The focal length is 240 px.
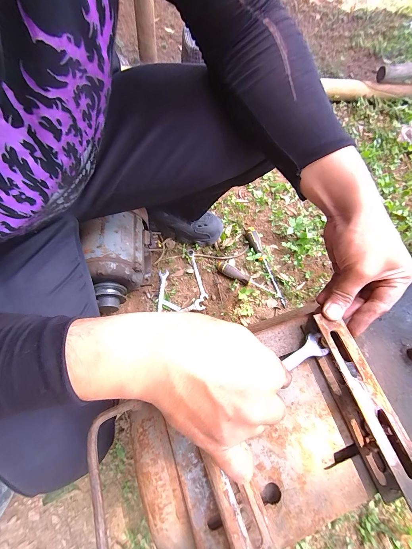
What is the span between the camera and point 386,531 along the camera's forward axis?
41.9 cm

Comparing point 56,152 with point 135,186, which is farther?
point 135,186

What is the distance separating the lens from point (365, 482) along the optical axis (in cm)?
21.9

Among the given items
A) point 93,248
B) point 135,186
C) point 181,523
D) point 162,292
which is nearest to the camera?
point 181,523

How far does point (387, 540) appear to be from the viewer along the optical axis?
41.2 cm

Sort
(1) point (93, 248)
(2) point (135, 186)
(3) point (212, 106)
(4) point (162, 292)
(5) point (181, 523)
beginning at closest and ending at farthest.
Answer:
1. (5) point (181, 523)
2. (3) point (212, 106)
3. (2) point (135, 186)
4. (1) point (93, 248)
5. (4) point (162, 292)

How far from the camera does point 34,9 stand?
0.158m

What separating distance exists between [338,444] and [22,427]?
333 mm

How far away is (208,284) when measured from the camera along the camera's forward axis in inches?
25.67

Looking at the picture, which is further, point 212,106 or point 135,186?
point 135,186

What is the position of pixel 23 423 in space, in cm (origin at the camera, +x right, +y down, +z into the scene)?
(-20.3, 16.6, 27.1)

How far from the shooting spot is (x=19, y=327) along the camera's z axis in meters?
0.170

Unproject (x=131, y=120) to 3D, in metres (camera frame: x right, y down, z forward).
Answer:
(-0.111, -0.232, 0.367)

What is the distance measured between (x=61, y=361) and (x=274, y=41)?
347 mm

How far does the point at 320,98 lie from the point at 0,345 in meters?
0.356

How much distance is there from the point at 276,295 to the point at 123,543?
56.1 centimetres

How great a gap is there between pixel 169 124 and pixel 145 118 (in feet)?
0.142

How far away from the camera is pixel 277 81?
0.257 metres

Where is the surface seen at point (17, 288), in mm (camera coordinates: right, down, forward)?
(-232, 18, 299)

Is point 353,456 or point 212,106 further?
point 212,106

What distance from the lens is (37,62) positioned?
0.582ft

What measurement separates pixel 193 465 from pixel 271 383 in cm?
13.1

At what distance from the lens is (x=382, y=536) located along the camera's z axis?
41.5 centimetres
